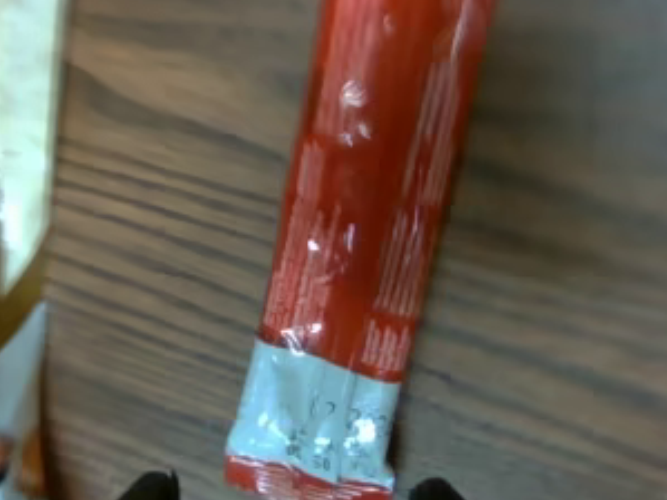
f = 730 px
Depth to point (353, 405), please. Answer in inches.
Close to 5 inches.

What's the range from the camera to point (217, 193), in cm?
It's 14 centimeters away.

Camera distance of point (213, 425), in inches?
Roughly 6 inches.

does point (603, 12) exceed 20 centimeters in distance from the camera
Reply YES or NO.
NO.

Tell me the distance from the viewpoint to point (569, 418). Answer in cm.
Estimated at 14 centimeters.

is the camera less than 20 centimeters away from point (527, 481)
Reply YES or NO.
YES.

